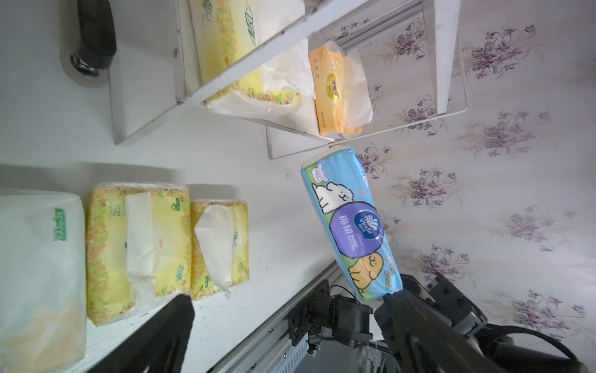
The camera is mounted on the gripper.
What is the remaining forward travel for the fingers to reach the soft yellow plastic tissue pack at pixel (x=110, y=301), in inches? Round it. 3 inches
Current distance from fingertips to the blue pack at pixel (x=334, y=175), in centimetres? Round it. 13 centimetres
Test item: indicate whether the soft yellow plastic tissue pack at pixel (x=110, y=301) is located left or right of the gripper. left
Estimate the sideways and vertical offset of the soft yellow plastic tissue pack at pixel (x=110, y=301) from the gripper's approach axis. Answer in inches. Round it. 7 inches to the left, then 4 inches down
